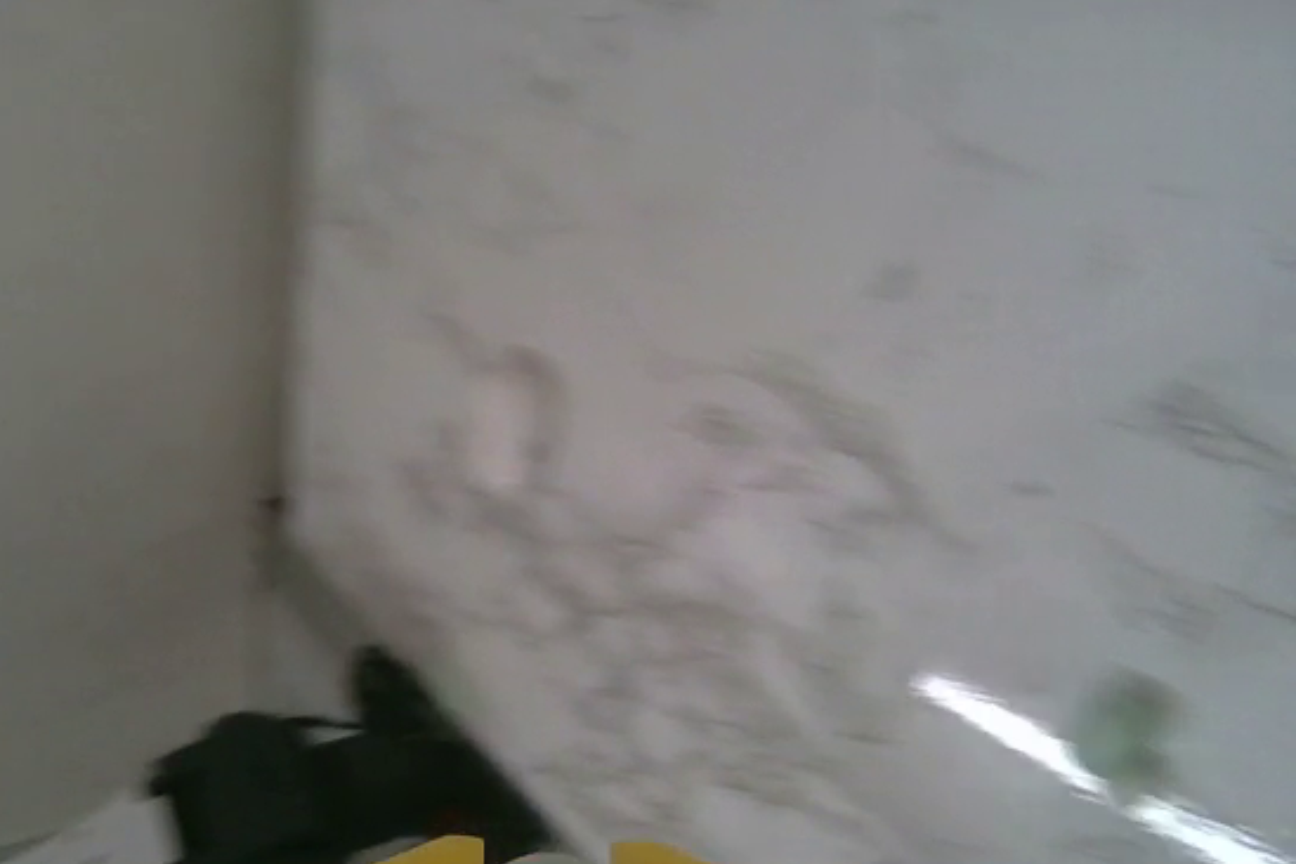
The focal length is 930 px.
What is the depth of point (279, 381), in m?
0.729
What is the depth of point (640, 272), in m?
0.359
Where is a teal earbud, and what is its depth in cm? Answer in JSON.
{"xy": [1129, 716], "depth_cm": 22.9}
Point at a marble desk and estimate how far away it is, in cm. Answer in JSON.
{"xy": [848, 310], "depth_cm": 28.4}
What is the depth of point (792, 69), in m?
0.292
